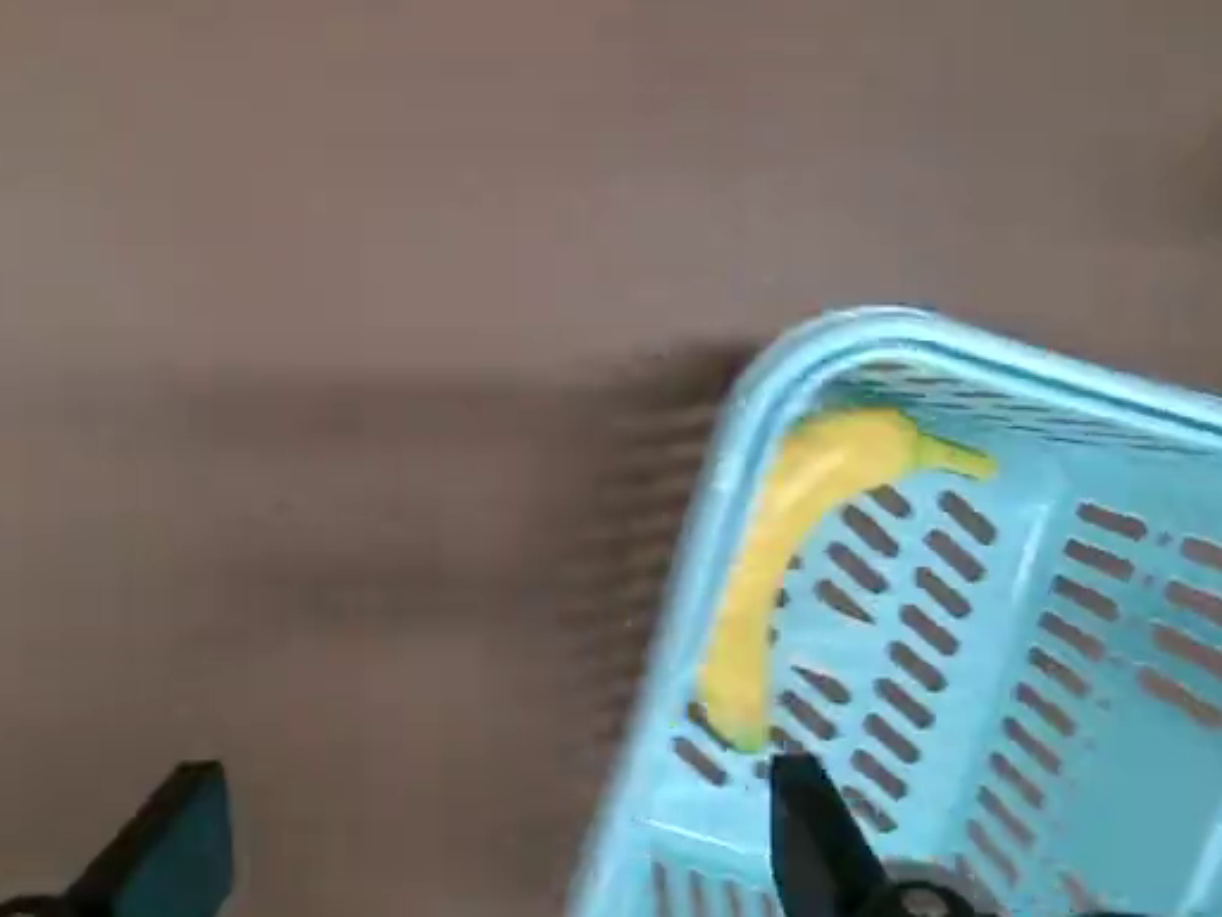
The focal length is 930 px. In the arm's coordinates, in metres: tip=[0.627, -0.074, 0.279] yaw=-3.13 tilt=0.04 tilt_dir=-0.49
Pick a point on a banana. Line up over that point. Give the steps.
Banana: at (837, 458)
Where the gripper would land: (561, 503)
Error right in the picture ≈ 0.109 m
Error up in the picture ≈ 0.027 m
Picture right, in the arm's axes = (cos(yaw), sin(yaw)) = (cos(-3.13), sin(-3.13)) = (-1.000, -0.012)
Picture up, in the arm's axes = (-sin(yaw), cos(yaw)) = (0.012, -1.000)
Move = error right × picture right + error up × picture up = 0.109 × (-1.000, -0.012) + 0.027 × (0.012, -1.000) = (-0.109, -0.028) m
New position = tip + move = (0.627, -0.074) + (-0.109, -0.028) = (0.518, -0.102) m
Length of the move = √((-0.109)² + (-0.028)²) = 0.113 m
Lined up before the move (within 0.02 m)? 0.113 ≥ 0.02, so no
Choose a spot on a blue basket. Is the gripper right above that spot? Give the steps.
Blue basket: at (1044, 668)
Where the gripper would land: (561, 503)
Error right in the picture ≈ 0.212 m
Error up in the picture ≈ -0.072 m
Picture right, in the arm's axes = (cos(yaw), sin(yaw)) = (cos(-3.13), sin(-3.13)) = (-1.000, -0.012)
Picture up, in the arm's axes = (-sin(yaw), cos(yaw)) = (0.012, -1.000)
Move = error right × picture right + error up × picture up = 0.212 × (-1.000, -0.012) + (-0.072) × (0.012, -1.000) = (-0.213, 0.069) m
New position = tip + move = (0.627, -0.074) + (-0.213, 0.069) = (0.414, -0.005) m
Length of the move = √((-0.213)² + 0.069²) = 0.224 m
Lined up (within 0.02 m)? 0.224 ≥ 0.02, so no
